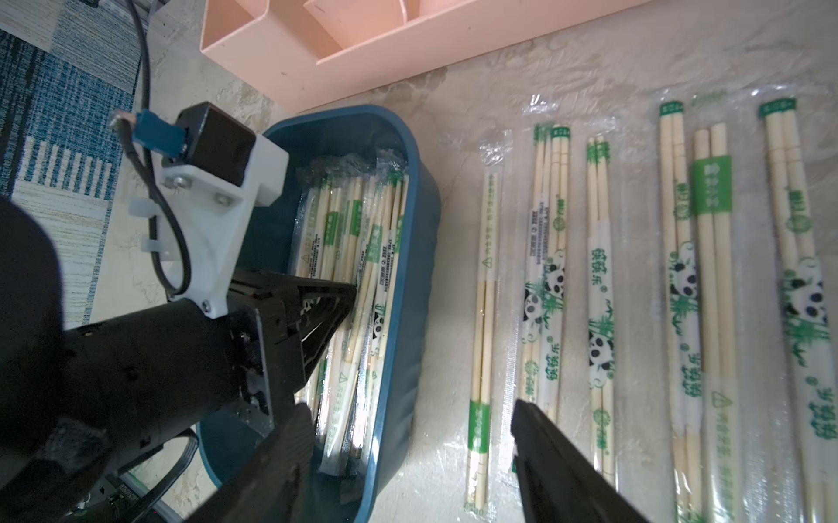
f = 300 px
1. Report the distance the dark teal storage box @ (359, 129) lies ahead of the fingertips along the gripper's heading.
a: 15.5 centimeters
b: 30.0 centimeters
a: 15.5 centimeters
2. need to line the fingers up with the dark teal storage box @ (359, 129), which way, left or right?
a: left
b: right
a: left
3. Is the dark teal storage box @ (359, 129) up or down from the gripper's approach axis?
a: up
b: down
a: up
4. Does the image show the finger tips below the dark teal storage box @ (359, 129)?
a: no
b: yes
b: yes
